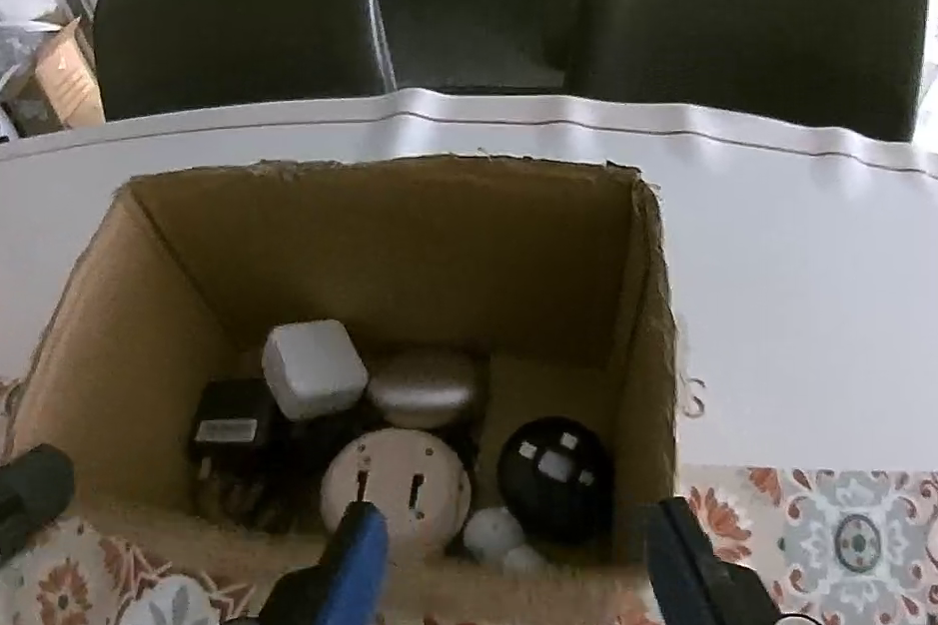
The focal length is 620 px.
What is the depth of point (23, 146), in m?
0.528
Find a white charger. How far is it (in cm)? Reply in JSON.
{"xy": [314, 369], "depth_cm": 29.5}
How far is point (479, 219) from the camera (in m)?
0.245
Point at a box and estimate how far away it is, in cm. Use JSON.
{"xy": [535, 267], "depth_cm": 26.9}
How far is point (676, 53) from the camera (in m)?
0.577
